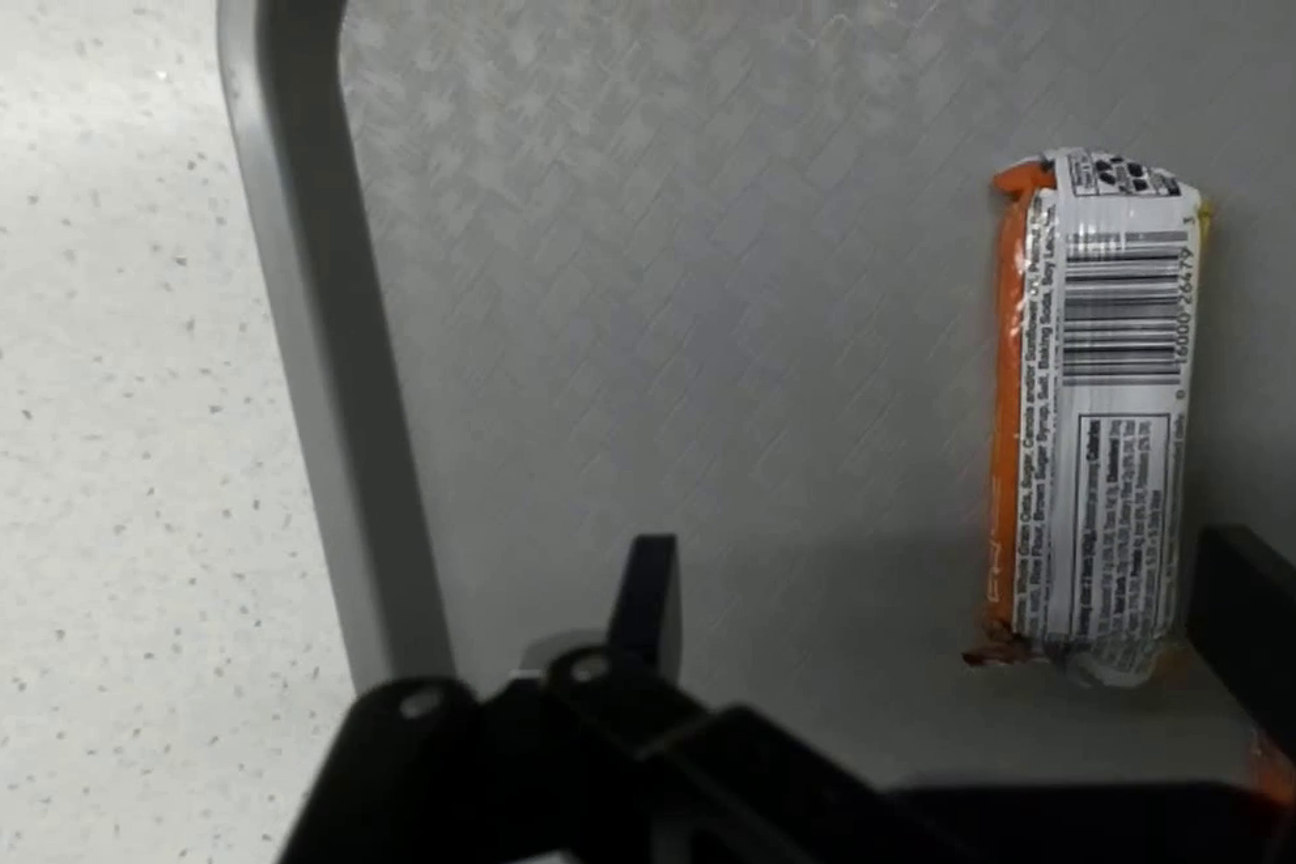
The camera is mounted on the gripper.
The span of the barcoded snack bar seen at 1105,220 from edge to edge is 39 mm.
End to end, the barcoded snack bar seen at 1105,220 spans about 121 mm.
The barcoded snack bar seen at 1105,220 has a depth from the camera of 199 mm.
